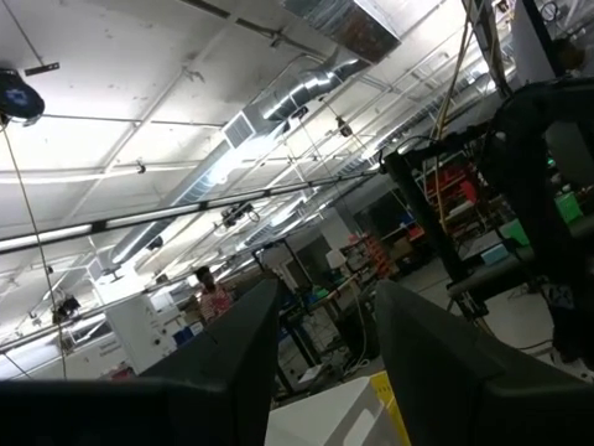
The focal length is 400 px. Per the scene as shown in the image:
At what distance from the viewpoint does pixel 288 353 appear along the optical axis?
3.794 m

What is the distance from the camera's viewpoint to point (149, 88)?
9.083 ft

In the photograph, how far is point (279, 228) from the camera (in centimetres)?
494.2

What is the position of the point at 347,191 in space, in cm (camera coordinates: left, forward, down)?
(-61.4, 493.7, -38.6)

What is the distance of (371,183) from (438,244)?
3.934 metres

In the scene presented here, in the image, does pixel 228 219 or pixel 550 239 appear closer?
pixel 550 239

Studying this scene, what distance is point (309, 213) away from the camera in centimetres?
493.1

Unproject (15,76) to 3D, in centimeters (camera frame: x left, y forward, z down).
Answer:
(144.3, 202.2, -75.2)

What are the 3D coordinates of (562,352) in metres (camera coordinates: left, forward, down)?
(-0.384, 0.577, 0.187)

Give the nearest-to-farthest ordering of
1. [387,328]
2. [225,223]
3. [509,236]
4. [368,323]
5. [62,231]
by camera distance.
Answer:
[387,328] < [509,236] < [62,231] < [368,323] < [225,223]

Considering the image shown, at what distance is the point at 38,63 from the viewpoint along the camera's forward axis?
83.94 inches

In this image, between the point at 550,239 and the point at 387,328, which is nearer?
the point at 387,328

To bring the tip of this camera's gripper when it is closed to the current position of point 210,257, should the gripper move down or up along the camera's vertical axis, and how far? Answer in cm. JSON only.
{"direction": "down", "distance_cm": 39.8}

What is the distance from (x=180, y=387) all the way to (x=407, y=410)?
2.45 inches

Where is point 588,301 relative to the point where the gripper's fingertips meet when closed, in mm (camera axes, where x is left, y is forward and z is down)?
(-376, 418, 84)

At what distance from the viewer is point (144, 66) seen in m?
2.553

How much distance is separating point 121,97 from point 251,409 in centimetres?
301.8

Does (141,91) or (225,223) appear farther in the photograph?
(225,223)

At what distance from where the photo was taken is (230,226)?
4.932m

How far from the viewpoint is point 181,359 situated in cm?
6.3

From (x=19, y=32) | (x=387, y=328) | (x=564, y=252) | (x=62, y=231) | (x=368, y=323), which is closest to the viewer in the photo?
(x=387, y=328)

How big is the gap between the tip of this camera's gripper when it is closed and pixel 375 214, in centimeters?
483.2

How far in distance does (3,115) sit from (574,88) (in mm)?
2469

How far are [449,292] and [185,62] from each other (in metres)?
2.409

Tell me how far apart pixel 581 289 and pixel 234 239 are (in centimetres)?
455.2

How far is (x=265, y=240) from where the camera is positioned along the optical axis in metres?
4.932

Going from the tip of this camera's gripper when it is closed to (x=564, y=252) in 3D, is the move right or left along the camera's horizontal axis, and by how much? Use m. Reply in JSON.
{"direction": "right", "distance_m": 0.345}
